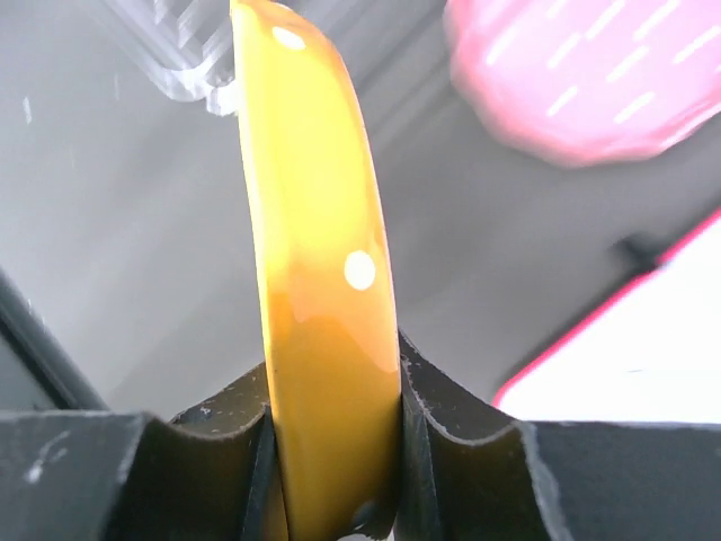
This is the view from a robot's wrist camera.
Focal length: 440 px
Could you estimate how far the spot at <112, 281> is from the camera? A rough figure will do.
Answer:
37 cm
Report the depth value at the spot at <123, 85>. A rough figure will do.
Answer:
37 cm
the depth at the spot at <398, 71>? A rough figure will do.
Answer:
33 cm
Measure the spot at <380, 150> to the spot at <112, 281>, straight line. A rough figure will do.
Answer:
25 cm
